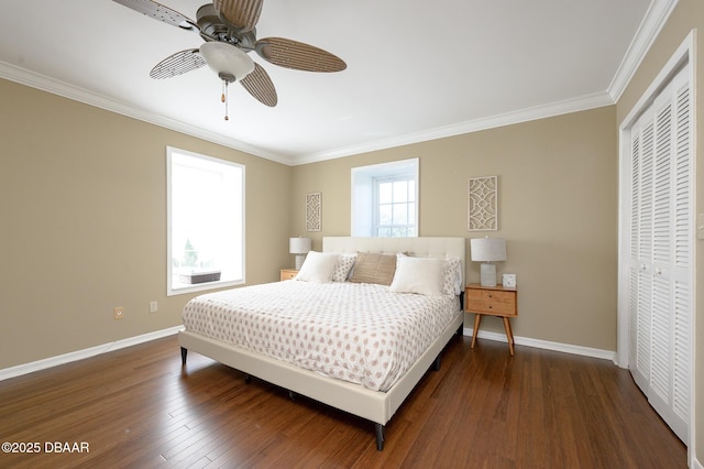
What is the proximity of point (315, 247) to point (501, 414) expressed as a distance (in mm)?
3545

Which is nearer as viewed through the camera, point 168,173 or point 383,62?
point 383,62

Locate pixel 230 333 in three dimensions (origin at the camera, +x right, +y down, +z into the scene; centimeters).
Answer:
(-99, 80, 232)

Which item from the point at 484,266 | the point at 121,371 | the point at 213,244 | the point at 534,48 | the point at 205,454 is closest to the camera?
the point at 205,454

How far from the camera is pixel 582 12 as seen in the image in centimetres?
181

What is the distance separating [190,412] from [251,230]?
9.54 feet

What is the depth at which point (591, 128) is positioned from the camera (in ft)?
9.54

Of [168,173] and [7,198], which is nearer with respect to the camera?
[7,198]

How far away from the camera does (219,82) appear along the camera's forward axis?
103 inches

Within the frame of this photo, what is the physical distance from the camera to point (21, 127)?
2514 millimetres

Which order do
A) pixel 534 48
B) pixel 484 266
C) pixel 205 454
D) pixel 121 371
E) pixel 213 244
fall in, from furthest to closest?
pixel 213 244 → pixel 484 266 → pixel 121 371 → pixel 534 48 → pixel 205 454

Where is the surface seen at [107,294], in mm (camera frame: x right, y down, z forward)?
(-2579, 632, 3008)

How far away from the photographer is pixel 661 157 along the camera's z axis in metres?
1.93

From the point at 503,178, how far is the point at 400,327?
2409 mm

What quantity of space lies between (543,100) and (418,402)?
3.15 m

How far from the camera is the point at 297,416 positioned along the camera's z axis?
1.93m

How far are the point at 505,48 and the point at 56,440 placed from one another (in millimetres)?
3929

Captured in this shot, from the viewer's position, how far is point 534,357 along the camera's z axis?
288cm

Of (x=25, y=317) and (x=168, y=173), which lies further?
(x=168, y=173)

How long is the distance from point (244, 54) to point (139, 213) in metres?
2.61

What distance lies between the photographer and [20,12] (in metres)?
1.81

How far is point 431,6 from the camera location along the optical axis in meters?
1.75

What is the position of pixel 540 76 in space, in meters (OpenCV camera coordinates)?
(1.67, -1.40, 2.53)
